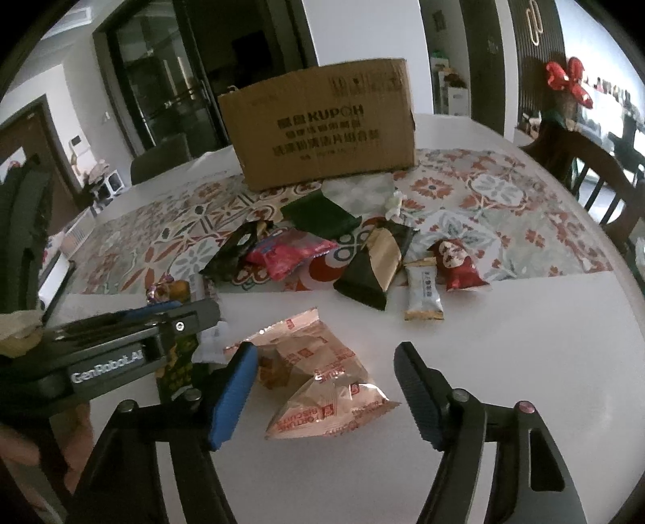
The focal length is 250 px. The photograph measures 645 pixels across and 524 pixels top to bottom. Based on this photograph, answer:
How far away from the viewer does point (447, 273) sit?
158mm

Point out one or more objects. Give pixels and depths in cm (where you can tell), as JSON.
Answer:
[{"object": "white bar", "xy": [423, 294], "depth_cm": 15.5}, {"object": "small red packet", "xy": [458, 266], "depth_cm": 15.4}, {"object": "wooden chair", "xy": [608, 169]}, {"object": "black-and-gold packet", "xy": [375, 266], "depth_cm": 17.9}, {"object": "pink foil biscuit bag", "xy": [319, 375], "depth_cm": 10.5}]

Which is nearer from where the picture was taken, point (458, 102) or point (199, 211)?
point (199, 211)

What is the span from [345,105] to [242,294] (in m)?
0.24

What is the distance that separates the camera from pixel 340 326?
0.17m

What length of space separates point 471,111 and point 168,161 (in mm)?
3523

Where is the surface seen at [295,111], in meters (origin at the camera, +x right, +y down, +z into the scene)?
(-0.036, -0.196, 0.245)

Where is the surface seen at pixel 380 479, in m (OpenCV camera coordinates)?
(0.028, 0.104, 0.095)

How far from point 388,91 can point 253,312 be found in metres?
0.28

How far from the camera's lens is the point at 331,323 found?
168mm

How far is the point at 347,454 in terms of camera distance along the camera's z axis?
0.355ft

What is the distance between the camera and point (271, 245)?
20.2cm

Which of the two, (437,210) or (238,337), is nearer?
(238,337)

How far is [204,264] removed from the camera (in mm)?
246

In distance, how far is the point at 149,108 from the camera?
1182 mm

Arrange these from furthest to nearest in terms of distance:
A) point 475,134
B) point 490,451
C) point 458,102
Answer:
point 458,102
point 475,134
point 490,451

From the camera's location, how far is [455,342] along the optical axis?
0.454 ft

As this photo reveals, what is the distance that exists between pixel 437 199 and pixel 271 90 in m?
0.23
